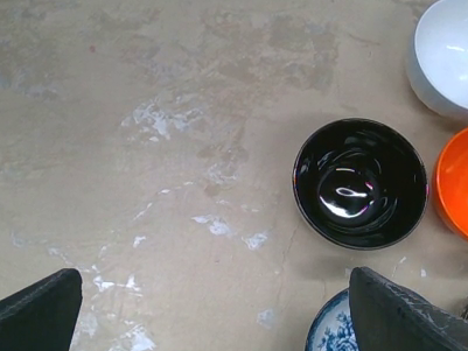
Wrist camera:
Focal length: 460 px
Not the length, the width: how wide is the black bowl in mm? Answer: The black bowl is roughly 112 mm across.
